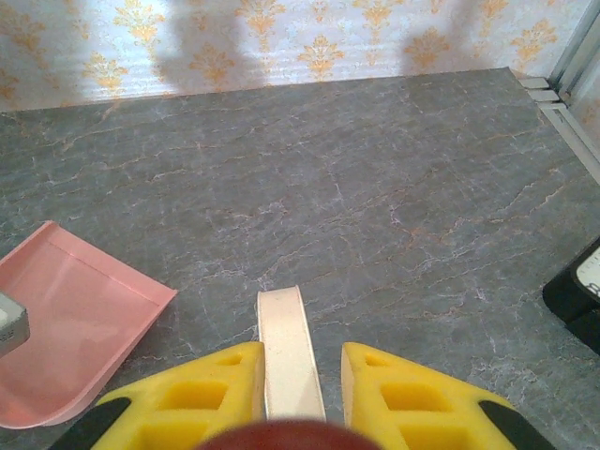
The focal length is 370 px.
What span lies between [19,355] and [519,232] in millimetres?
444

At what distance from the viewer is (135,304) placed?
0.311m

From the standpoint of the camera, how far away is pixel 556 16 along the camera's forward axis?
18.13 inches

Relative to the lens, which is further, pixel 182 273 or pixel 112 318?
pixel 182 273

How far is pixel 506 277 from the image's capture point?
322 millimetres

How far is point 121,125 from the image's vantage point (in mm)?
468

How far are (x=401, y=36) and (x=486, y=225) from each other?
271 mm

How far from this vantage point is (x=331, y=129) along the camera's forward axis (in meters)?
0.447

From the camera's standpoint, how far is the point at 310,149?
16.85 inches

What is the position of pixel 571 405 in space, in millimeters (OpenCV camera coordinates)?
(192, 132, 260)

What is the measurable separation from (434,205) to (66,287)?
355 millimetres

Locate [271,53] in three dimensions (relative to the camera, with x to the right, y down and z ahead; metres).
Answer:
(-0.042, -0.218, 0.473)

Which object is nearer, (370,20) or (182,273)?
(182,273)

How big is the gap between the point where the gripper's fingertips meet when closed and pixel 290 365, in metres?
0.068

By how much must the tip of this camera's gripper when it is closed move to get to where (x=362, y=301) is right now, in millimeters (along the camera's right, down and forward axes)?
(50, 33, 220)

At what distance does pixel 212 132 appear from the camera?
0.452 m

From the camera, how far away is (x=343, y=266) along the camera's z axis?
13.17 inches

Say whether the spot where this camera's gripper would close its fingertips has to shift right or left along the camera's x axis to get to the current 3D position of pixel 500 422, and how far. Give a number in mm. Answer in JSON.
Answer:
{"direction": "right", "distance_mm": 31}

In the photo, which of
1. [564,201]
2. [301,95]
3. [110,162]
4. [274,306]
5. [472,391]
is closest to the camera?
[472,391]

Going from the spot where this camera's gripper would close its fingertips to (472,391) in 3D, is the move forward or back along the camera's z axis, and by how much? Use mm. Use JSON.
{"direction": "back", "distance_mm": 26}

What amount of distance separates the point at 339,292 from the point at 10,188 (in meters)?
0.386

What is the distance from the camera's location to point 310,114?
0.465 meters

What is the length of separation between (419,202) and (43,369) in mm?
358

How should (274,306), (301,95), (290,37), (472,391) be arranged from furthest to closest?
(301,95)
(290,37)
(274,306)
(472,391)

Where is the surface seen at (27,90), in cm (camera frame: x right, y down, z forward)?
(-37.2, -17.7, 48.9)

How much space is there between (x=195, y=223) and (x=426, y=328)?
0.237m

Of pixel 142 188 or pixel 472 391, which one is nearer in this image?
pixel 472 391
